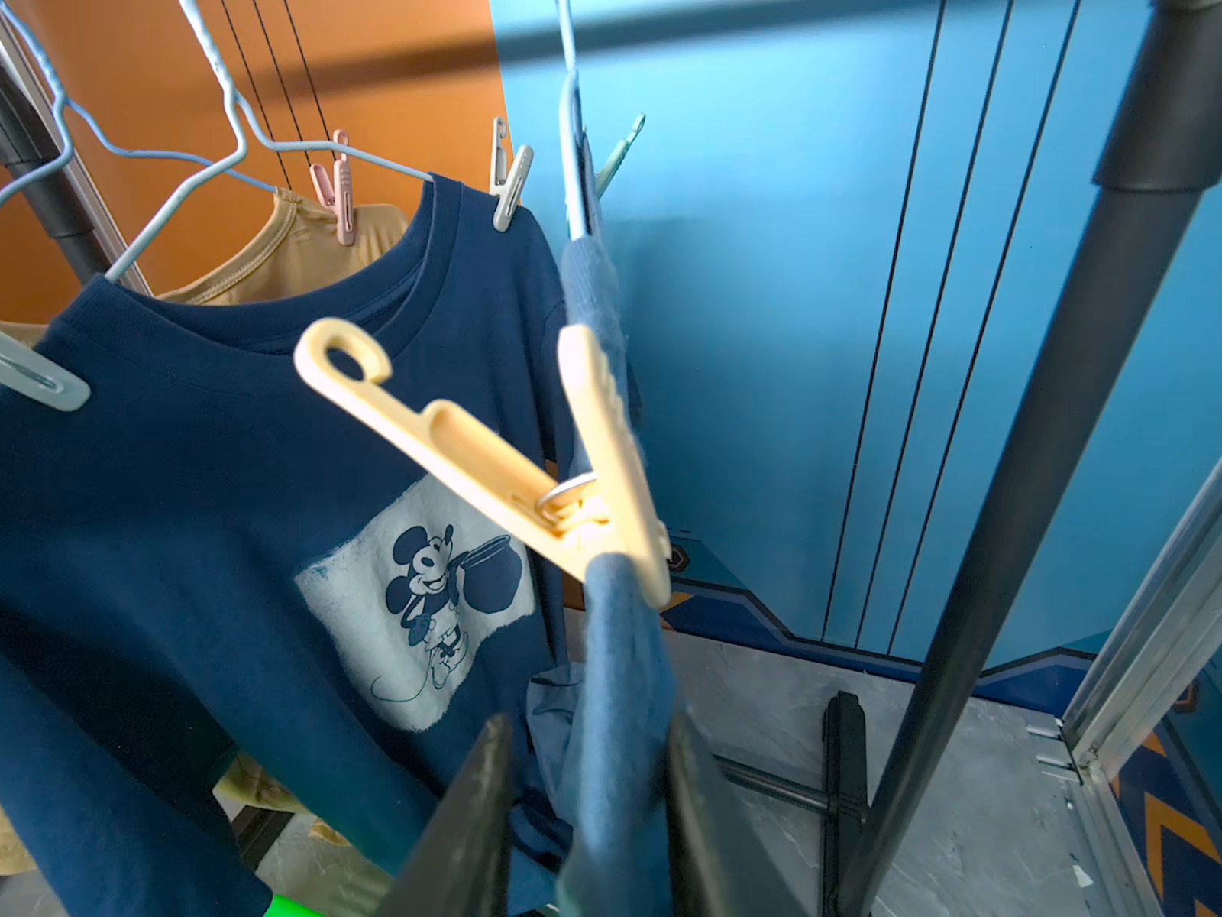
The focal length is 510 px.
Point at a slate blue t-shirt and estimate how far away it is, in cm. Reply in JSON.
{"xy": [180, 571], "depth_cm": 25.2}
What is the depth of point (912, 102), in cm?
36.0
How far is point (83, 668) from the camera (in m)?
0.23
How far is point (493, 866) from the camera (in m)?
0.08
